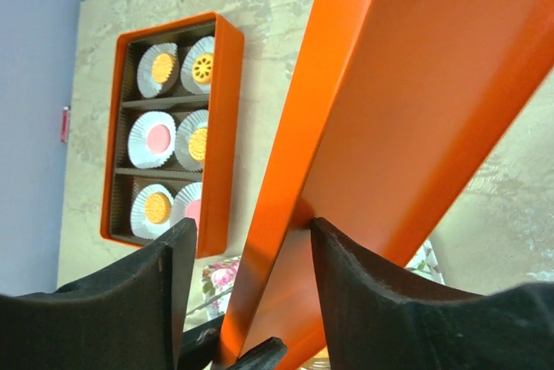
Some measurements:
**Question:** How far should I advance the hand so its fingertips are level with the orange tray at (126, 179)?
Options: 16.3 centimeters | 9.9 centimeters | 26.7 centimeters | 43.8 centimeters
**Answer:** 26.7 centimeters

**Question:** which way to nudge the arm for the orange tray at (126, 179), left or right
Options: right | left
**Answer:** left

